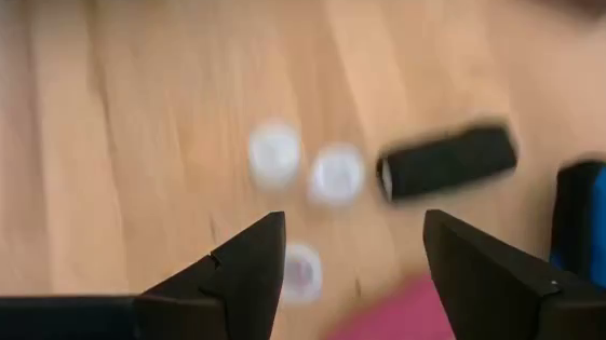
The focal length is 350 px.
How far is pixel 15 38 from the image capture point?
0.908 feet

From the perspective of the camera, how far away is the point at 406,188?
243 mm

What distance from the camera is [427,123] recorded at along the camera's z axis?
0.29 m

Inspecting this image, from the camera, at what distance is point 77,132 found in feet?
0.86

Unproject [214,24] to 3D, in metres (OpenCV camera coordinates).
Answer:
(-0.074, -0.123, 0.294)

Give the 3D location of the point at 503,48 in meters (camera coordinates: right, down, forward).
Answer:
(0.188, -0.114, 0.313)

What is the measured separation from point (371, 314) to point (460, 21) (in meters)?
0.27

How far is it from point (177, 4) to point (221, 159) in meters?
0.14

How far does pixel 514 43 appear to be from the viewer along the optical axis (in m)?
0.32

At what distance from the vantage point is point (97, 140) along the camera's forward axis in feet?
0.86

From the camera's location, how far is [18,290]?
0.774ft

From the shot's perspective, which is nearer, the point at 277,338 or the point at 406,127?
the point at 277,338

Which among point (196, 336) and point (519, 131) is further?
point (519, 131)

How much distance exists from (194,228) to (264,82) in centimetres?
12.6

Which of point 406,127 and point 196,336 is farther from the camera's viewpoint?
point 406,127

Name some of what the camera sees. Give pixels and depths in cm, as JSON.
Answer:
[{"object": "vials", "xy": [336, 174], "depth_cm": 26.7}, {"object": "pink roll", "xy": [393, 320], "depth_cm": 23.7}]

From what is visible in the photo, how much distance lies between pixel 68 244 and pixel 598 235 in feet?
1.15

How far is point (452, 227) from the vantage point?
0.09 metres
